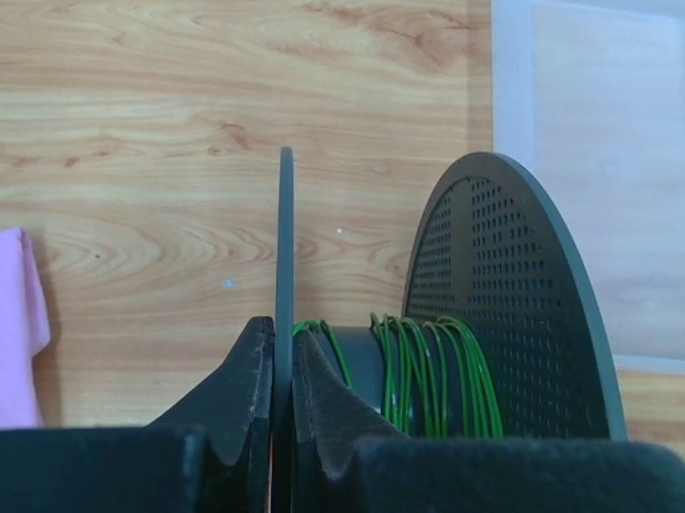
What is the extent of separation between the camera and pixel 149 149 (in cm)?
38.8

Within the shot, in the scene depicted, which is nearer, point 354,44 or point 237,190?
point 237,190

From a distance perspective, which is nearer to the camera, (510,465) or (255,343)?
(510,465)

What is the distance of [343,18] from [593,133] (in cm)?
20.5

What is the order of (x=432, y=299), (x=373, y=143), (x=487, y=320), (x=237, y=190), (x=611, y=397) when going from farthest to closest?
(x=373, y=143) → (x=237, y=190) → (x=432, y=299) → (x=487, y=320) → (x=611, y=397)

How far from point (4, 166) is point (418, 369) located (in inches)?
12.97

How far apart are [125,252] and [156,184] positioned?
51mm

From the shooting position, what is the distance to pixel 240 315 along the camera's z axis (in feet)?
1.209

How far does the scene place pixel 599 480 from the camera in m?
0.034

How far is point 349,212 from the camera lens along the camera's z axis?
1.315 feet

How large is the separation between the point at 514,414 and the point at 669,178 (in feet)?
1.221

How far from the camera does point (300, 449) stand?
0.240ft

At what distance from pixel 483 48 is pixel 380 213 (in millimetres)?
161

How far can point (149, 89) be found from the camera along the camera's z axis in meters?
0.400

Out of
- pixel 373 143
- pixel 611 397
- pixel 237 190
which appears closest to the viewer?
pixel 611 397

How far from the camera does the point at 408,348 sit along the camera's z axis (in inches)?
6.91

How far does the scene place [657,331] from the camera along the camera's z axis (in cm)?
41.5

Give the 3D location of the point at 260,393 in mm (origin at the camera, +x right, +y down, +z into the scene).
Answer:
(-14, 23, 96)

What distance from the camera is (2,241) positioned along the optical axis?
0.322m

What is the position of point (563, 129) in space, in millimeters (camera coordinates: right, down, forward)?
(162, -94, 446)

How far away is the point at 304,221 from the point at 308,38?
0.145 m

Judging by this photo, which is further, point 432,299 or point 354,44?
point 354,44

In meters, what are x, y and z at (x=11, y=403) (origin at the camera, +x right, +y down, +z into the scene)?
(-0.180, 0.080, 0.295)
